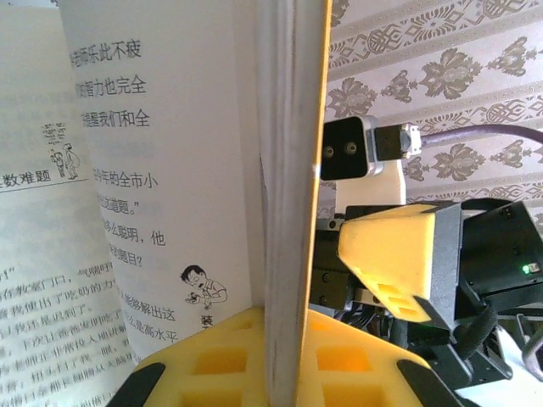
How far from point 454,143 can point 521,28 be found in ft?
0.529

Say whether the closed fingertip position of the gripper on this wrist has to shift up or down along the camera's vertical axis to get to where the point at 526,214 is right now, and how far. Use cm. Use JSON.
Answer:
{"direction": "up", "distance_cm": 2.7}

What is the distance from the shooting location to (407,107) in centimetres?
48.4

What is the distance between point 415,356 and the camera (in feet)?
0.210

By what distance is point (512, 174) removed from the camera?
1.647ft

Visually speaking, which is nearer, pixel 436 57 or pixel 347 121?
pixel 347 121

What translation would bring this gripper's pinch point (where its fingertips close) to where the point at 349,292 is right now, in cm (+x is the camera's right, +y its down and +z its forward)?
(4.4, 2.0, 11.1)

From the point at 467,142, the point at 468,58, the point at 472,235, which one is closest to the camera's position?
the point at 472,235

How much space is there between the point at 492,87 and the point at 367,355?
1.626ft

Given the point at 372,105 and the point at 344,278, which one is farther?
the point at 372,105

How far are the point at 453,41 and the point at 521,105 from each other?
13.0cm

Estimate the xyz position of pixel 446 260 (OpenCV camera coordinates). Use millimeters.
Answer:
(71, 23, 134)

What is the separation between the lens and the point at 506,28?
39.5cm

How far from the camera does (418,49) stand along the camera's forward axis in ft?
1.425

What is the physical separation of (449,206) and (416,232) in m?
0.029

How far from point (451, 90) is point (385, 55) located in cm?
10.4

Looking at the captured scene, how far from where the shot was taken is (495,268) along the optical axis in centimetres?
21.9

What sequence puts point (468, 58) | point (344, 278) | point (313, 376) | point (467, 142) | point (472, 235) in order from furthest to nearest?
point (467, 142), point (468, 58), point (472, 235), point (344, 278), point (313, 376)

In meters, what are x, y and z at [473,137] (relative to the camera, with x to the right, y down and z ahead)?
(0.294, -0.098, 0.485)

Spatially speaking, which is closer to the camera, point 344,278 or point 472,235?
point 344,278

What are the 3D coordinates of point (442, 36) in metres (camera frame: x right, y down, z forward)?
(0.215, -0.215, 0.418)

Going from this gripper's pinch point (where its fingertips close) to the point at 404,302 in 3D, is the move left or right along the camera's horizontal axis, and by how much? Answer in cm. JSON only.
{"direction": "right", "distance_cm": 5.0}

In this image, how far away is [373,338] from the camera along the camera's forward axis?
72 mm

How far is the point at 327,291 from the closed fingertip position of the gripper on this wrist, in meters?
0.121

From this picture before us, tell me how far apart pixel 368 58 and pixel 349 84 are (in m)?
0.045

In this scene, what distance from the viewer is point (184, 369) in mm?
63

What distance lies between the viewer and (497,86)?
0.435 m
